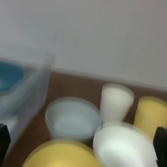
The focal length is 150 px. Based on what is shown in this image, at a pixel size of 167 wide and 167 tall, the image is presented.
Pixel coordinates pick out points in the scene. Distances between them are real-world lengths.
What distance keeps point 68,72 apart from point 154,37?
348 millimetres

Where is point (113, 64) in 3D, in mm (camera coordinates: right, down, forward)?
(120, -77, 602)

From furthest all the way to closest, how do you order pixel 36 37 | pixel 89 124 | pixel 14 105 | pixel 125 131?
pixel 36 37
pixel 89 124
pixel 125 131
pixel 14 105

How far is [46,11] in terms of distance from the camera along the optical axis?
530mm

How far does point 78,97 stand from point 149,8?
380 millimetres

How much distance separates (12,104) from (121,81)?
501 mm

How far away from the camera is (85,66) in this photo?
2.019 feet

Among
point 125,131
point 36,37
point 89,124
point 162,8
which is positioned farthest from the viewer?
point 36,37

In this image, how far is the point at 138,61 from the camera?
0.591 meters

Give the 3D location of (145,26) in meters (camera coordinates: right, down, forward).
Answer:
(0.216, -0.200, 0.533)

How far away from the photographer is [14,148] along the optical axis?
28.4 centimetres

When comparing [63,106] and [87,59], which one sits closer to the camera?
[63,106]

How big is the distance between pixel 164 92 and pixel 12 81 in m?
0.561

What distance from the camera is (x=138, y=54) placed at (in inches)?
22.76

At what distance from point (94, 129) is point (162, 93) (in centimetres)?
39.7

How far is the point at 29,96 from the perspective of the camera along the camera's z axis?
0.958 feet

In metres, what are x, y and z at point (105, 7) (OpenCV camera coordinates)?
(0.075, -0.259, 0.513)

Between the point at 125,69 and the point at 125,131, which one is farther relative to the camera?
the point at 125,69

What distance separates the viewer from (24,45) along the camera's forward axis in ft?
1.941

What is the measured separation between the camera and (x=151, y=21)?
0.524m

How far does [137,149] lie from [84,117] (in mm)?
136

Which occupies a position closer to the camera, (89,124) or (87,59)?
(89,124)

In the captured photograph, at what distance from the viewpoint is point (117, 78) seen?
0.628 m
